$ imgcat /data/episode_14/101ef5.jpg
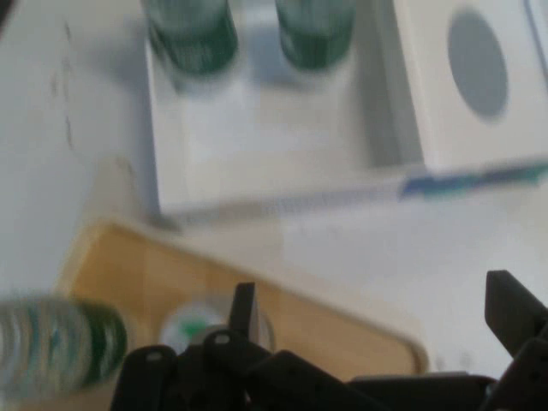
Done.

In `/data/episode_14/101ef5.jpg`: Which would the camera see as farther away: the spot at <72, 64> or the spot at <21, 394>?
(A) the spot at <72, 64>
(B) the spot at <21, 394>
(A)
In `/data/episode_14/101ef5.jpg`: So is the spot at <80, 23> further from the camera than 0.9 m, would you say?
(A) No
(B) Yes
(A)
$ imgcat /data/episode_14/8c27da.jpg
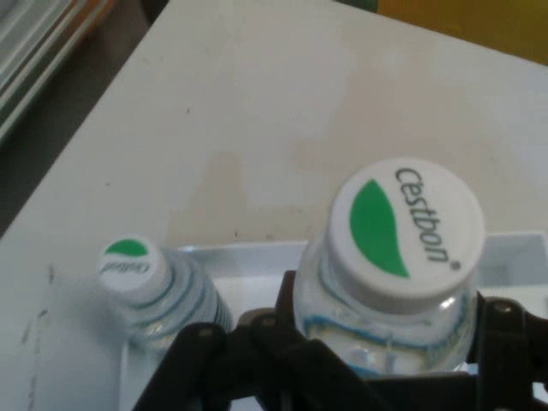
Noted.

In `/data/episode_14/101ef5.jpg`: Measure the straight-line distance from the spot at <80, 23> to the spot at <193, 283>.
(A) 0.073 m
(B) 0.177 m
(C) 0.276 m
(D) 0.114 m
(C)
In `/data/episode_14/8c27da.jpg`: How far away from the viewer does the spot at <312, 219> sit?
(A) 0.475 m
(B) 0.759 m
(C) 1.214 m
(A)
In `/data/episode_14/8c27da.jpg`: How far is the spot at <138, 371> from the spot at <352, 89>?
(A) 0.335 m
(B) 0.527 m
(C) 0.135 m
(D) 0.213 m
(A)
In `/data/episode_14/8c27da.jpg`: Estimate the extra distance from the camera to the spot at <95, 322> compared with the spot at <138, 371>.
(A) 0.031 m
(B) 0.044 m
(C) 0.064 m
(C)
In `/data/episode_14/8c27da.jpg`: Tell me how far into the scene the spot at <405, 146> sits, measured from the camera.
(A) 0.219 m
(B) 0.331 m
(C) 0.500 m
(C)
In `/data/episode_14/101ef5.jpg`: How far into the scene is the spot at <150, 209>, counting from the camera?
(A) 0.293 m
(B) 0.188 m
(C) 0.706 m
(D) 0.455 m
(D)
